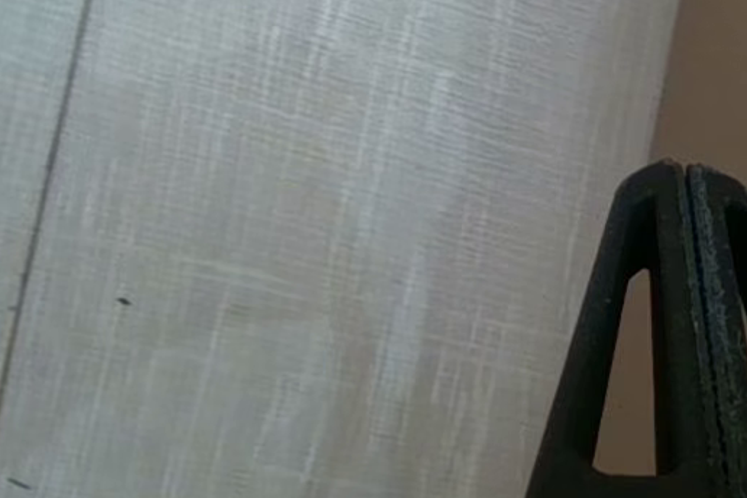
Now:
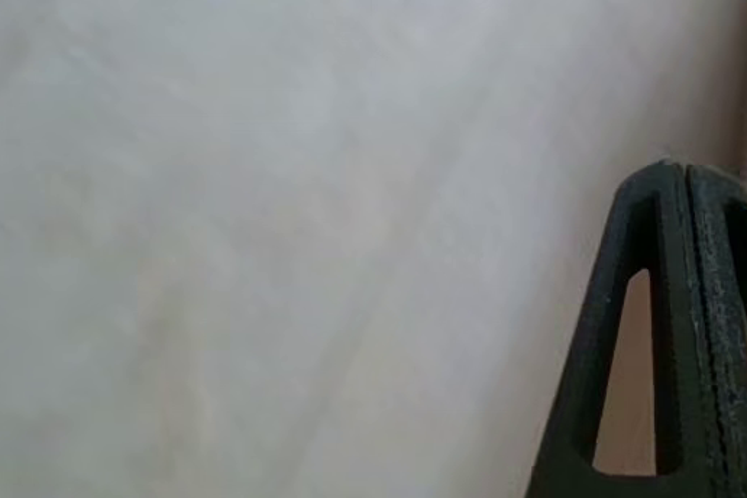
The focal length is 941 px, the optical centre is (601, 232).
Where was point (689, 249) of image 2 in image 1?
on the gripper
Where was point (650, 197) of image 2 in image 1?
on the gripper
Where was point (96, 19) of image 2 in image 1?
out of view
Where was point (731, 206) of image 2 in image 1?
on the gripper
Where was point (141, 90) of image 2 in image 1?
out of view
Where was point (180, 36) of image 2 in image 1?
out of view
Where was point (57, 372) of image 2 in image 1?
out of view
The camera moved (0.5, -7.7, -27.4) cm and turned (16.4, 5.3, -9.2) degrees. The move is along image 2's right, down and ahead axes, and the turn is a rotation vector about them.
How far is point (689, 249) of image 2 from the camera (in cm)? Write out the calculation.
In image 1: it moves with the camera, so can't triangulate
Estimated depth ≈ 10.3 cm
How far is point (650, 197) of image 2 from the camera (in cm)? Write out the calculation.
In image 1: it moves with the camera, so can't triangulate
Estimated depth ≈ 11.3 cm
